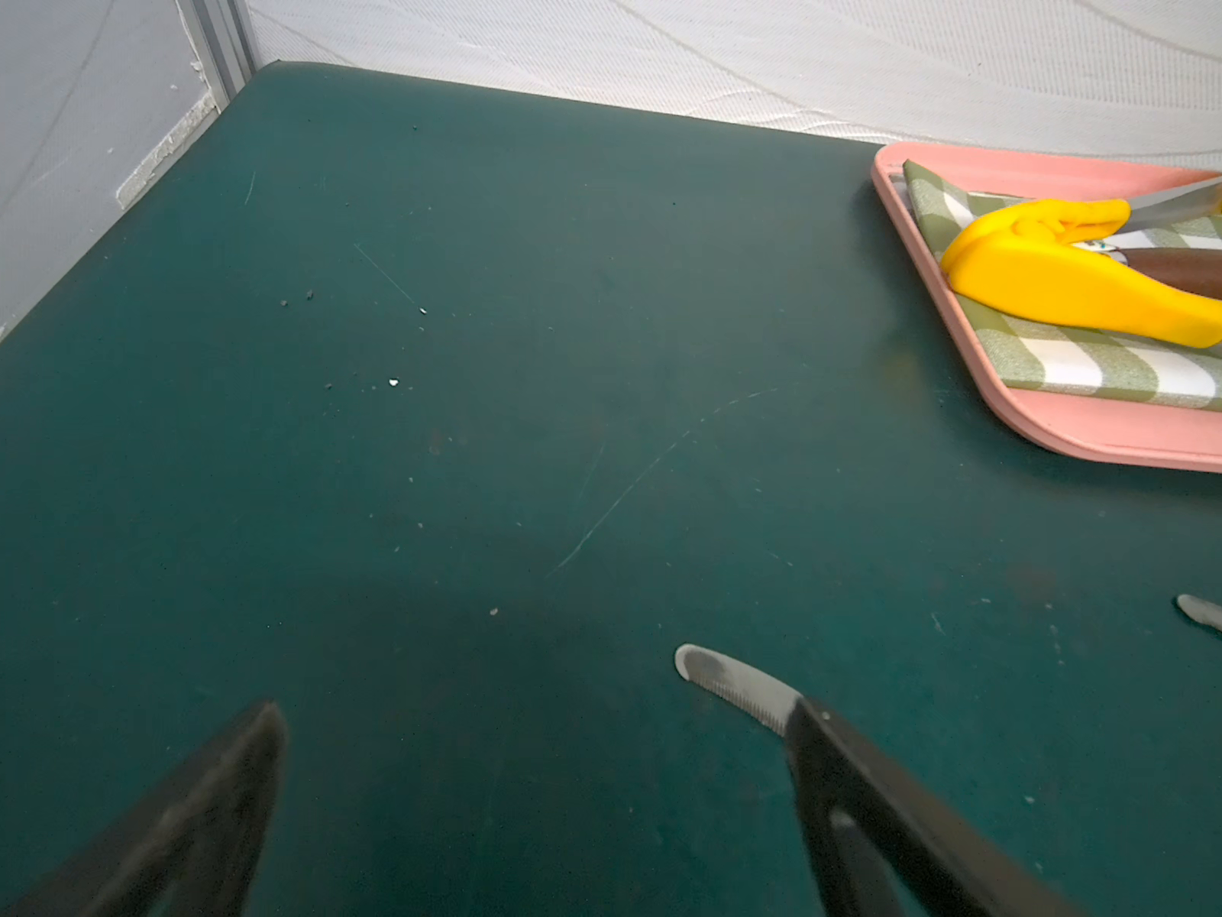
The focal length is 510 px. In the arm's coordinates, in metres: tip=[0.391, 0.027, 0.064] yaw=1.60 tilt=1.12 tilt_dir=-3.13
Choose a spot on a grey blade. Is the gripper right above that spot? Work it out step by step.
Grey blade: pixel (744, 685)
Spot straight below the gripper: (529, 775)
Offset right in the image ≈ 0.063 m
Offset up in the image ≈ 0.022 m
Image right, in the arm's axes = (cos(yaw), sin(yaw)) = (cos(1.60), sin(1.60)) = (-0.029, 1.000)
Image up, in the arm's axes = (-sin(yaw), cos(yaw)) = (-1.000, -0.029)
Move = offset right * image right + offset up * image up = 0.063 * (-0.029, 1.000) + 0.022 * (-1.000, -0.029) = (-0.024, 0.062) m
Goal = tip + move = (0.391, 0.027) + (-0.024, 0.062) = (0.367, 0.089) m
Length of the move = sqrt((-0.024)^2 + 0.062^2) = 0.066 m
Lined up (within 0.02 m)? 0.066 >= 0.02, so no
